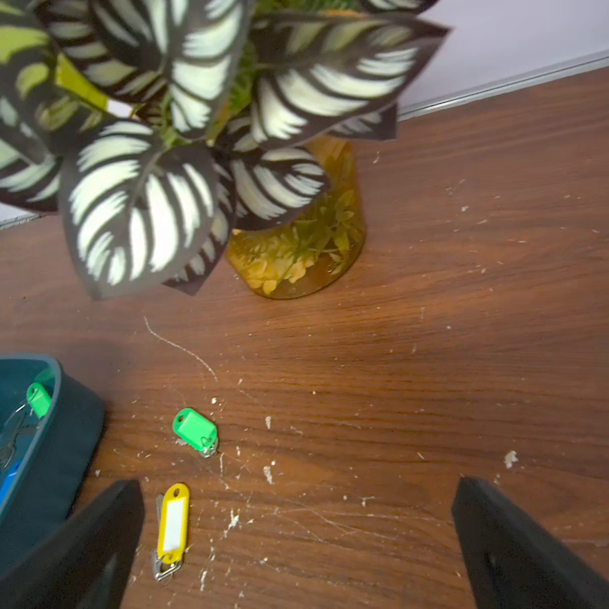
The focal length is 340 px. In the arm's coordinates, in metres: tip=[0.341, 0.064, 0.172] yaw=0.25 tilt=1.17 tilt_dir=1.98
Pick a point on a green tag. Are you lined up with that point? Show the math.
Green tag: pixel (196, 430)
Spot straight below the gripper: (376, 557)
Error right in the image ≈ -0.140 m
Error up in the image ≈ 0.086 m
Image right, in the arm's axes = (cos(yaw), sin(yaw)) = (cos(0.25), sin(0.25)) = (0.969, 0.247)
Image up, in the arm's axes = (-sin(yaw), cos(yaw)) = (-0.247, 0.969)
Move = error right * image right + error up * image up = -0.140 * (0.969, 0.247) + 0.086 * (-0.247, 0.969) = (-0.157, 0.049) m
New position = tip + move = (0.341, 0.064) + (-0.157, 0.049) = (0.184, 0.113) m
Distance to move = sqrt((-0.157)^2 + 0.049^2) = 0.164 m
Lined up (within 0.02 m)? 0.164 >= 0.02, so no
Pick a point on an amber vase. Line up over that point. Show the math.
Amber vase: pixel (291, 259)
Spot straight below the gripper: (376, 557)
Error right in the image ≈ -0.035 m
Error up in the image ≈ 0.199 m
Image right, in the arm's axes = (cos(yaw), sin(yaw)) = (cos(0.25), sin(0.25)) = (0.969, 0.247)
Image up, in the arm's axes = (-sin(yaw), cos(yaw)) = (-0.247, 0.969)
Move = error right * image right + error up * image up = -0.035 * (0.969, 0.247) + 0.199 * (-0.247, 0.969) = (-0.083, 0.184) m
New position = tip + move = (0.341, 0.064) + (-0.083, 0.184) = (0.258, 0.248) m
Distance to move = sqrt((-0.083)^2 + 0.184^2) = 0.202 m
Lined up before moving (within 0.02 m)? 0.202 >= 0.02, so no
